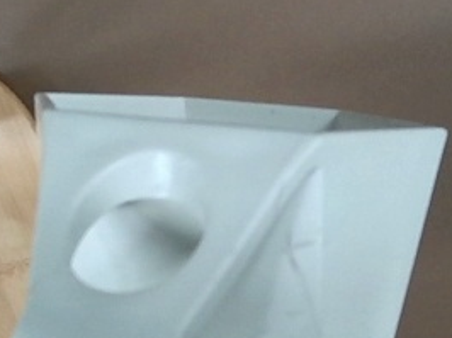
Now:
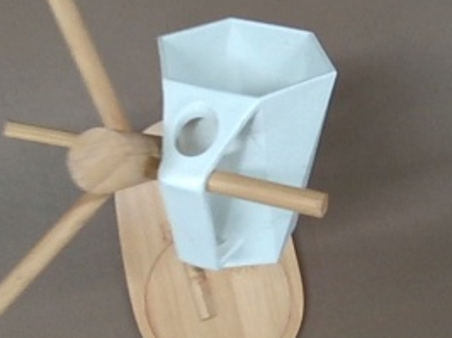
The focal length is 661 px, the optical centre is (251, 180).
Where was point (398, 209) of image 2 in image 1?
hidden
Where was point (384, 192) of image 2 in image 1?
hidden
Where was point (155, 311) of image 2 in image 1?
out of view
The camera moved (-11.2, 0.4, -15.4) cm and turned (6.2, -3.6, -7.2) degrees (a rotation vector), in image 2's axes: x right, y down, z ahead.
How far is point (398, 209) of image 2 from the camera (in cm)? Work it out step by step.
Match in image 1: hidden, so can't triangulate
Depth by eye ≈ 53.3 cm
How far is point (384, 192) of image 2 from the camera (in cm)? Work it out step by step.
Match in image 1: hidden, so can't triangulate
Depth by eye ≈ 53.2 cm
